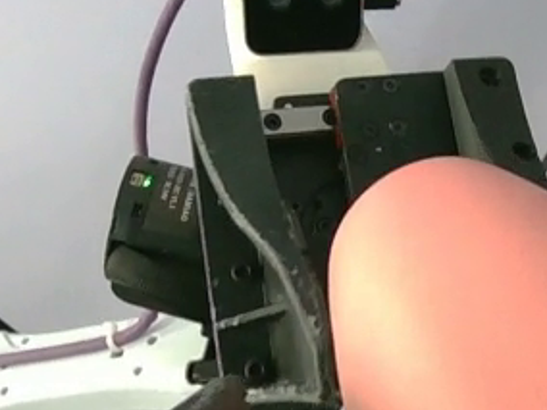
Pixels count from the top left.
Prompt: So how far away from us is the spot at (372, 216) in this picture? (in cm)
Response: ~16.3cm

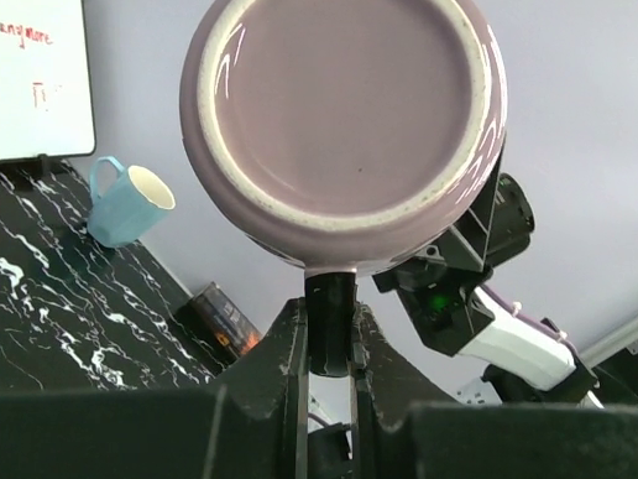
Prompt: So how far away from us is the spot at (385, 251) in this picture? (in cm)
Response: ~11.9cm

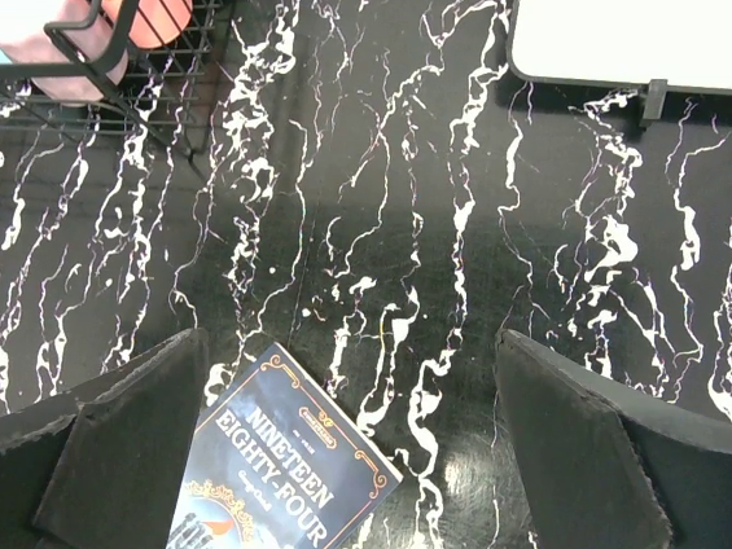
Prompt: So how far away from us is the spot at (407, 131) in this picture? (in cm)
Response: ~45.8cm

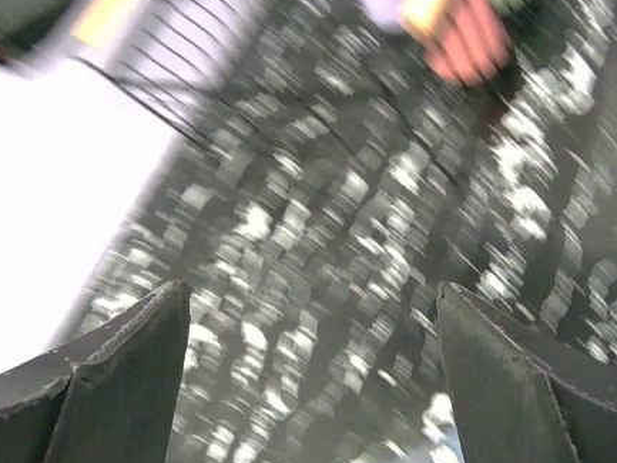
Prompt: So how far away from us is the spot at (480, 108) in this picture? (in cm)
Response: ~55.0cm

